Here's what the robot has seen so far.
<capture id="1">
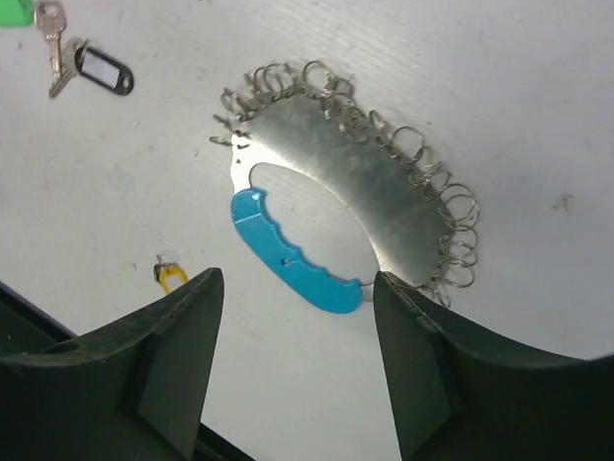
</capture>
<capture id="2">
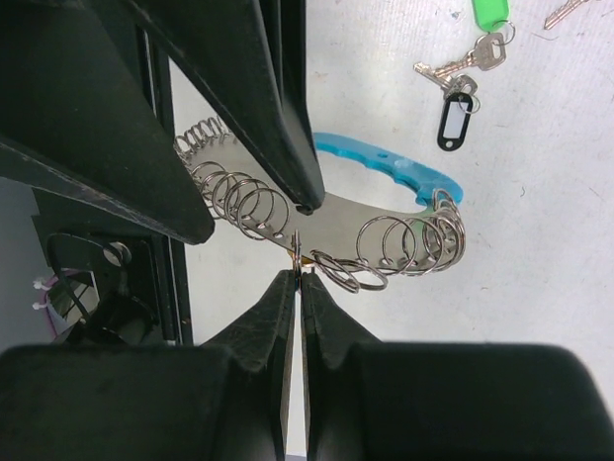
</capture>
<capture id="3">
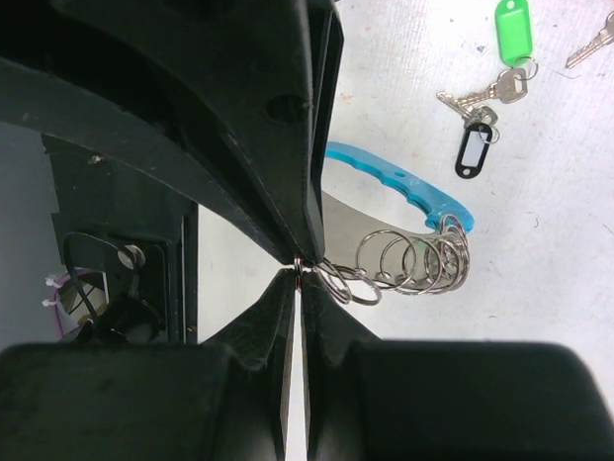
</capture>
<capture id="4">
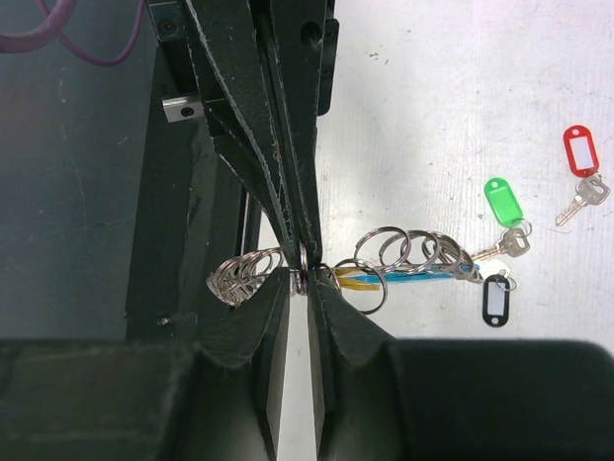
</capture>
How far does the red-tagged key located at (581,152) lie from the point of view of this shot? The depth of the red-tagged key located at (581,152) is 35.3 cm.
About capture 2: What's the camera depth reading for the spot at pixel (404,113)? From the lens, the spot at pixel (404,113) is about 32.3 cm away.
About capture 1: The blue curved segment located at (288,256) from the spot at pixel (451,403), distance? Taking depth into account, the blue curved segment located at (288,256) and the spot at pixel (451,403) are 21.0 cm apart.
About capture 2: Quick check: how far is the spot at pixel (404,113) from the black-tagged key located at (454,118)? The direct distance between the spot at pixel (404,113) and the black-tagged key located at (454,118) works out to 4.0 cm.
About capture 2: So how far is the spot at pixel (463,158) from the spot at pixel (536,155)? From the spot at pixel (463,158) to the spot at pixel (536,155) it is 6.1 cm.
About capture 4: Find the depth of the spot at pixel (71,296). The spot at pixel (71,296) appears at a camera distance of 47.9 cm.
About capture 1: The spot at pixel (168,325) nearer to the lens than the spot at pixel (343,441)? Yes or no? yes
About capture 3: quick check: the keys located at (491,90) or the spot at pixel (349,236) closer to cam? Checking the keys located at (491,90) against the spot at pixel (349,236), the one with less depth is the spot at pixel (349,236).
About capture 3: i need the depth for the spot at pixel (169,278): The picture puts the spot at pixel (169,278) at a depth of 42.8 cm.
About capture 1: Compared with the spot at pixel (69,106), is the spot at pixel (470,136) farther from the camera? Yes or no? no
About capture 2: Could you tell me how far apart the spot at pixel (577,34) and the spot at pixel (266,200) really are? The spot at pixel (266,200) lies at a distance from the spot at pixel (577,34) of about 28.3 cm.
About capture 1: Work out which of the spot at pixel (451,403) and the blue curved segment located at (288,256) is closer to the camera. For the spot at pixel (451,403) versus the blue curved segment located at (288,256), closer to the camera is the spot at pixel (451,403).
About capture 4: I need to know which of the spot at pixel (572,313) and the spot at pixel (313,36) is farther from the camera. Between the spot at pixel (572,313) and the spot at pixel (313,36), the one lying at greater depth is the spot at pixel (572,313).
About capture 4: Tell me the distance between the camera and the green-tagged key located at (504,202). The camera depth at the green-tagged key located at (504,202) is 36.4 cm.
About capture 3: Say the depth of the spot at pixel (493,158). The distance between the camera and the spot at pixel (493,158) comes out to 33.1 cm.
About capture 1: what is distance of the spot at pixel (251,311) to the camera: From the lens, the spot at pixel (251,311) is about 30.4 cm away.
